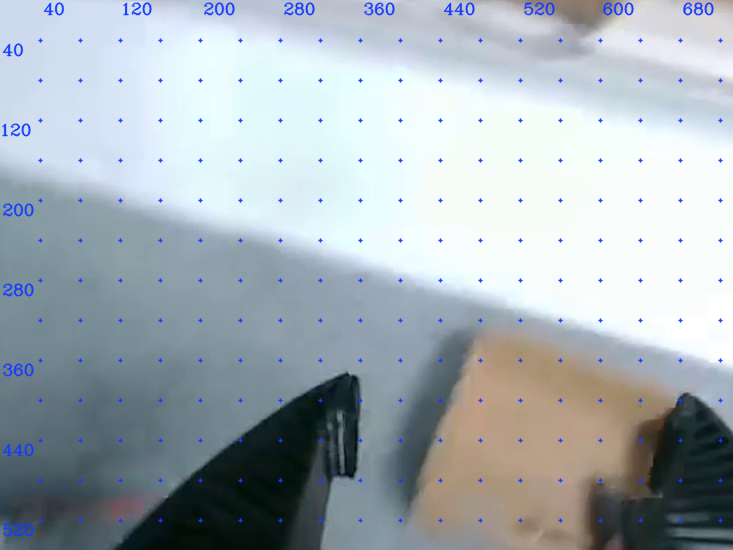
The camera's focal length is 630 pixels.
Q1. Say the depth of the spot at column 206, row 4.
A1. Around 0.452 meters

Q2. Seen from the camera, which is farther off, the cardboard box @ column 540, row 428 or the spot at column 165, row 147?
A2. The spot at column 165, row 147

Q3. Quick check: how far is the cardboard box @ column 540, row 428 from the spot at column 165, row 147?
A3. Around 0.385 meters

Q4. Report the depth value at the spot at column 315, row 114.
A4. Around 0.489 meters

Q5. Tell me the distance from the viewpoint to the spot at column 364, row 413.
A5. Around 0.471 meters

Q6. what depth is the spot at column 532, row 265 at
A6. Around 0.525 meters

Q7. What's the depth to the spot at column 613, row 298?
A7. Around 0.522 meters

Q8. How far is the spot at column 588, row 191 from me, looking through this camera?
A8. Around 0.463 meters

